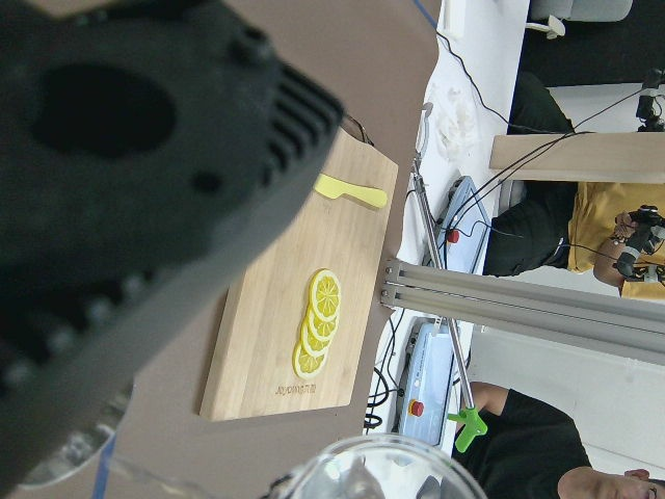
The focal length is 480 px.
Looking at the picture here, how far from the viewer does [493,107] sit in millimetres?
1248

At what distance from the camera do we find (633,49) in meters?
2.13

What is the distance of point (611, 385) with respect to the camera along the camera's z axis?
7.052ft

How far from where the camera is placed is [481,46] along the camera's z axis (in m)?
1.14

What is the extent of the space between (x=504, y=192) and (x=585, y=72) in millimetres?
1117

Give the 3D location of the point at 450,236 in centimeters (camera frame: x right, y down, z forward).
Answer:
(24.8, -2.4, 102.2)

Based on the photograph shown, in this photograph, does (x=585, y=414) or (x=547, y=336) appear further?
(x=585, y=414)

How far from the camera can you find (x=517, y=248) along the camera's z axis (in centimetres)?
141.8

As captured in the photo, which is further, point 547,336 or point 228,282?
point 547,336

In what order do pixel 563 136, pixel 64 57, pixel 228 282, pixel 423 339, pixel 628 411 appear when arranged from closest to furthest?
pixel 64 57, pixel 228 282, pixel 423 339, pixel 563 136, pixel 628 411

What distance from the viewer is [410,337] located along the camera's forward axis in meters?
1.01

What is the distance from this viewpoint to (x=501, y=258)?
1402 millimetres

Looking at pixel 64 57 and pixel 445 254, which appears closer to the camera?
pixel 64 57

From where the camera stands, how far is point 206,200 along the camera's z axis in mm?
60

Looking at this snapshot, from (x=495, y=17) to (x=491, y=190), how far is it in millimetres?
436

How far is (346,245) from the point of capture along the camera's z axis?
582mm

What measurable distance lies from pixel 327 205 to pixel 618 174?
901 mm

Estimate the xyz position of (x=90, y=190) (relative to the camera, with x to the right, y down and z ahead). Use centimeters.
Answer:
(-2.9, -0.7, 5.7)

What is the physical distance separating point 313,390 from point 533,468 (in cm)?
127.8

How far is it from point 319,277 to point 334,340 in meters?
0.09

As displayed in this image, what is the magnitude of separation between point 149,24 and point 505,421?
69.25 inches

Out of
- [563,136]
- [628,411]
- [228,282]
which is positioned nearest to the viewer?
[228,282]

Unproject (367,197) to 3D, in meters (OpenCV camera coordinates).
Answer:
(0.042, -0.063, 0.597)
